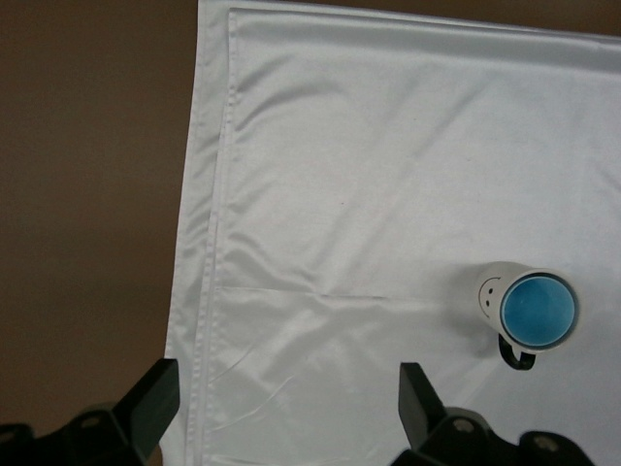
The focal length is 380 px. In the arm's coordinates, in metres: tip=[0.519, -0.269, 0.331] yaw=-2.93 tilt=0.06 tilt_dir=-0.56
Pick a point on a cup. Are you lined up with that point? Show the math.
Cup: at (539, 312)
Where the gripper would land: (316, 271)
Gap right in the image: about 0.246 m
Gap up in the image: about -0.036 m
Image right, in the arm's axes = (cos(yaw), sin(yaw)) = (cos(-2.93), sin(-2.93)) = (-0.978, -0.210)
Image up, in the arm's axes = (-sin(yaw), cos(yaw)) = (0.210, -0.978)
Move = gap right * image right + gap up * image up = 0.246 * (-0.978, -0.210) + (-0.036) * (0.210, -0.978) = (-0.248, -0.016) m
Goal = tip + move = (0.519, -0.269) + (-0.248, -0.016) = (0.271, -0.285) m
Length of the move = sqrt((-0.248)^2 + (-0.016)^2) = 0.249 m
Lined up (within 0.02 m)? 0.249 >= 0.02, so no
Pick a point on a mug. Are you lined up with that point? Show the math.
Mug: at (490, 286)
Where the gripper would land: (316, 271)
Gap right in the image: about 0.206 m
Gap up in the image: about -0.014 m
Image right, in the arm's axes = (cos(yaw), sin(yaw)) = (cos(-2.93), sin(-2.93)) = (-0.978, -0.210)
Image up, in the arm's axes = (-sin(yaw), cos(yaw)) = (0.210, -0.978)
Move = gap right * image right + gap up * image up = 0.206 * (-0.978, -0.210) + (-0.014) * (0.210, -0.978) = (-0.204, -0.030) m
Goal = tip + move = (0.519, -0.269) + (-0.204, -0.030) = (0.315, -0.299) m
Length of the move = sqrt((-0.204)^2 + (-0.030)^2) = 0.206 m
Lined up (within 0.02 m)? 0.206 >= 0.02, so no
